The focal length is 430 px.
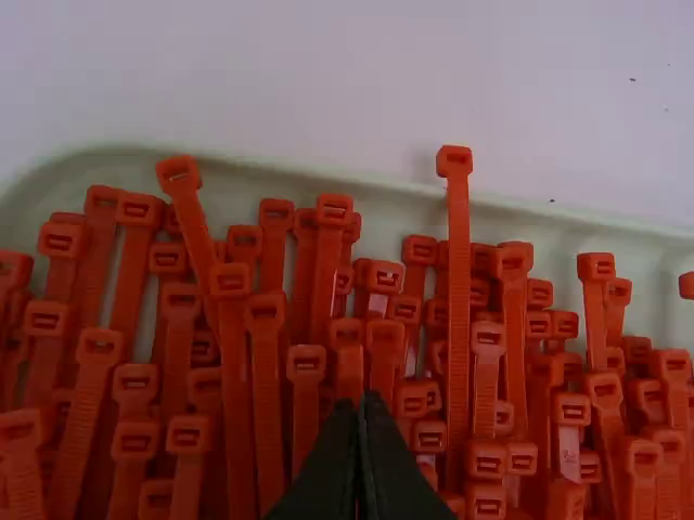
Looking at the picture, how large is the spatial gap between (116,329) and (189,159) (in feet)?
0.147

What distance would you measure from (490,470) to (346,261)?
0.063 metres

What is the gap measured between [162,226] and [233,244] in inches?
0.74

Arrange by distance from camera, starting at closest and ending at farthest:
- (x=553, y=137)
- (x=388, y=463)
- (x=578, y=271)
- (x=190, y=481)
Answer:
(x=388, y=463)
(x=190, y=481)
(x=578, y=271)
(x=553, y=137)

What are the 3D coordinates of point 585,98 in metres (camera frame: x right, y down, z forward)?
(0.081, -0.059, 0.149)

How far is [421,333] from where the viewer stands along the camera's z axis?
11.8cm

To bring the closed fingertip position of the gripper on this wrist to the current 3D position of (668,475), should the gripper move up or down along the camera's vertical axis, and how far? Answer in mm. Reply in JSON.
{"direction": "down", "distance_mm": 20}

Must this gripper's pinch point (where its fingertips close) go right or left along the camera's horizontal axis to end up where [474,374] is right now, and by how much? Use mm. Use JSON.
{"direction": "right", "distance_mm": 30}

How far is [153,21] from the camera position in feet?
0.409

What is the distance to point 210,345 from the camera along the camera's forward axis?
0.104 m

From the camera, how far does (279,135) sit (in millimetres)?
125

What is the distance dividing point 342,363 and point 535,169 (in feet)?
0.301

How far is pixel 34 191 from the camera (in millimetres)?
104

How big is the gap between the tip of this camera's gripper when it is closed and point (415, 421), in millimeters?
18

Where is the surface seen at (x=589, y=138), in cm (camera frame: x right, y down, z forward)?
(8.1, -4.4, 14.6)

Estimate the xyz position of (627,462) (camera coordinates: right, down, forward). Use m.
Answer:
(0.068, 0.049, 0.105)

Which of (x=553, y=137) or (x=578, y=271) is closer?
(x=578, y=271)

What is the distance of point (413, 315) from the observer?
0.114 m

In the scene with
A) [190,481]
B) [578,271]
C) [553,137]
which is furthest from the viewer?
[553,137]

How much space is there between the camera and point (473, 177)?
0.443 ft

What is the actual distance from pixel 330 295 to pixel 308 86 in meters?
0.067

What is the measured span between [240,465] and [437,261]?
7.2cm

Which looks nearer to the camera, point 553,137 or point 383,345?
point 383,345

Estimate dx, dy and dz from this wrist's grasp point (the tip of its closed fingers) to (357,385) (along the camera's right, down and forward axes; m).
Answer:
(0.000, -0.006, 0.006)

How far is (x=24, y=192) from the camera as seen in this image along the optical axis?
0.103 metres

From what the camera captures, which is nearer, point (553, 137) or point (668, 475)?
point (668, 475)

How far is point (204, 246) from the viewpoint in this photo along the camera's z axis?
0.102m
